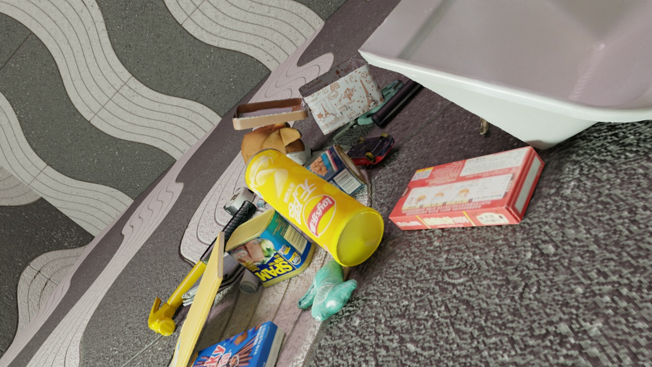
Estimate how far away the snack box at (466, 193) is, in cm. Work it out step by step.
Edges: (390, 213), (537, 182)
Physical span across the line of sight: about 15.3 cm
Apparent span = sqrt((537 - 390)^2 + (213 - 182)^2) = 150 px
Focal length: about 470 px
Depth = focal length * physical span / apparent span = 470 * 15.3 / 150 = 47.9 cm
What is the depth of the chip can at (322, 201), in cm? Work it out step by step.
Edges: (256, 153), (373, 253)
Physical span across the line of sight: about 19.3 cm
Apparent span = sqrt((373 - 256)^2 + (253 - 153)^2) = 154 px
Depth = focal length * physical span / apparent span = 470 * 19.3 / 154 = 58.9 cm
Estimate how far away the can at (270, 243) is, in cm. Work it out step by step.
Edges: (243, 223), (299, 273)
Physical span across the line of sight: about 10.5 cm
Apparent span = sqrt((299 - 243)^2 + (273 - 223)^2) = 75 px
Depth = focal length * physical span / apparent span = 470 * 10.5 / 75 = 65.8 cm
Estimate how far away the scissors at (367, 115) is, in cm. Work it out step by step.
Edges: (335, 142), (400, 80)
Physical span across the line of sight: about 17.3 cm
Apparent span = sqrt((400 - 335)^2 + (142 - 80)^2) = 90 px
Depth = focal length * physical span / apparent span = 470 * 17.3 / 90 = 90.3 cm
